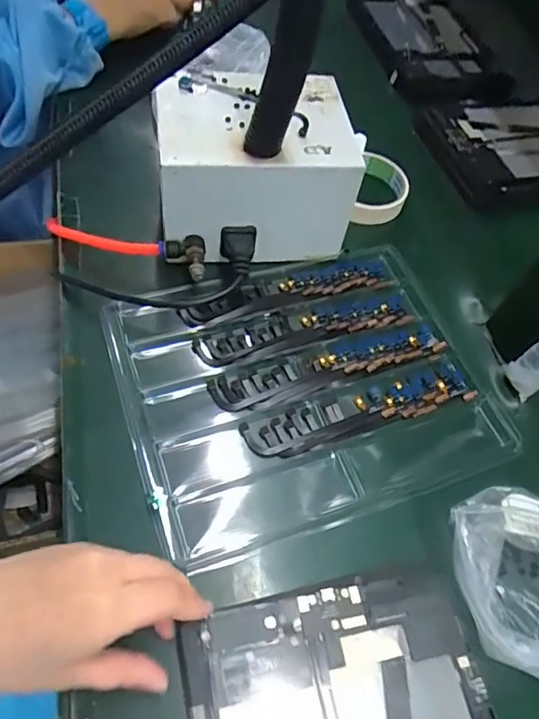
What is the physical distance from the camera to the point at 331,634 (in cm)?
29.4

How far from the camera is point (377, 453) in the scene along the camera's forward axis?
38.2cm

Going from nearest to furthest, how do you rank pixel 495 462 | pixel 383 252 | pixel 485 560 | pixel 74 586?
pixel 74 586
pixel 485 560
pixel 495 462
pixel 383 252

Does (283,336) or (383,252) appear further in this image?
(383,252)

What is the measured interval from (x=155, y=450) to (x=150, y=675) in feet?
0.454

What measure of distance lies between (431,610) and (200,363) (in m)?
0.231

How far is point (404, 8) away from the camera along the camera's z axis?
0.739 m

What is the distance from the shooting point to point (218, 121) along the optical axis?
0.418m

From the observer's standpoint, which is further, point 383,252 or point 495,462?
point 383,252

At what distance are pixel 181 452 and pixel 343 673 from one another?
169 mm

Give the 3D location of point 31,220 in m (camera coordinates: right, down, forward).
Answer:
(-0.301, -0.175, 0.664)

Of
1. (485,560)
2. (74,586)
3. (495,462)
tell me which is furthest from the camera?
(495,462)

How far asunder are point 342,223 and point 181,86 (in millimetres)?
173

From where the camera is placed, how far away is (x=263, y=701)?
0.899 feet

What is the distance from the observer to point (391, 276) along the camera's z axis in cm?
47.9

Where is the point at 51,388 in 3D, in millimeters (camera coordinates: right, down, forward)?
(-243, 32, 587)

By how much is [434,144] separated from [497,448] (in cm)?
37.3

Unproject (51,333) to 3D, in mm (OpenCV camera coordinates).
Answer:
(-261, -31, 628)

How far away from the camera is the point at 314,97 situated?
17.46 inches

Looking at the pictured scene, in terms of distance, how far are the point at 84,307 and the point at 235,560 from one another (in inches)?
9.00

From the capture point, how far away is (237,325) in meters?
0.427

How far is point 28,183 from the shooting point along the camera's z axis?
1.956ft
